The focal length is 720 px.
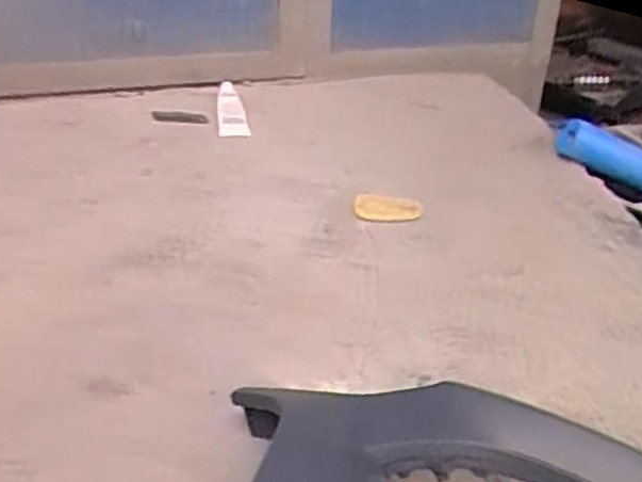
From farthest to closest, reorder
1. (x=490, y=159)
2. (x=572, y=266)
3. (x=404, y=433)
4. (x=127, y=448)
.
1. (x=490, y=159)
2. (x=572, y=266)
3. (x=127, y=448)
4. (x=404, y=433)

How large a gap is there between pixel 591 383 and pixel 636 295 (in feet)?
0.762

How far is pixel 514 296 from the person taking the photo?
1.026 m

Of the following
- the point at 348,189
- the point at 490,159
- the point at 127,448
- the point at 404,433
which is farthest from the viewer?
the point at 490,159

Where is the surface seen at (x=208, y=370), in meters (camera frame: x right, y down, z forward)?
(-0.124, 0.142, 0.793)

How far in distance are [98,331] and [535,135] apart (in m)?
1.072

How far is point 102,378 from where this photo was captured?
77.7 cm

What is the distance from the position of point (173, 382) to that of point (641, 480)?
1.531 feet

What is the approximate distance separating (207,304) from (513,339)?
40.3 centimetres

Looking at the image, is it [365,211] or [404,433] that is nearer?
[404,433]

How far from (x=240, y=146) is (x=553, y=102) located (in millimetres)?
1818

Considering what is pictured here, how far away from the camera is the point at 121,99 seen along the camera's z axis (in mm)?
1532

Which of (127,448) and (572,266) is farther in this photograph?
(572,266)

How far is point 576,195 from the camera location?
1336mm

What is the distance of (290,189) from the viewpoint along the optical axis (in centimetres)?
121.8

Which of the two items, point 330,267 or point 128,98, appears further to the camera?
point 128,98

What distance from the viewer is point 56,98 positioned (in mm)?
1398

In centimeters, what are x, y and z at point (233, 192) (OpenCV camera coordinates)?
(-14.3, -7.9, 118.4)

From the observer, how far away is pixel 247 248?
1.020m

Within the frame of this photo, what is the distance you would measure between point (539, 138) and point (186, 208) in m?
0.840

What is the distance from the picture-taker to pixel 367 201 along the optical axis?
1190mm

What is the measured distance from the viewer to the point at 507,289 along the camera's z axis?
1.035m

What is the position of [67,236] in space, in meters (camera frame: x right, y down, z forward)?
(-0.351, -0.007, 1.004)
